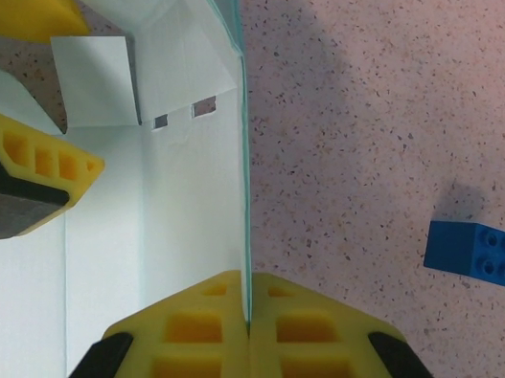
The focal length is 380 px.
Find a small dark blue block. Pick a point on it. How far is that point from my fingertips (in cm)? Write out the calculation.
Where the fingertips would meet: pixel (249, 291), depth ≈ 9.3 cm
Small dark blue block: pixel (477, 251), depth ≈ 21.6 cm
Ahead = object depth - fingertip depth = 21.6 - 9.3 = 12.3 cm
Right of the fingertips ≈ 13.5 cm
Down from the fingertips ≈ 2.3 cm
Distance = √(ahead² + right² + down²) = √(12.3² + 13.5² + 2.3²) = 18.4 cm
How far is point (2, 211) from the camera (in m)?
0.112
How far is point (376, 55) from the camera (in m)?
0.263
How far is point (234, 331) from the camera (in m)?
0.064
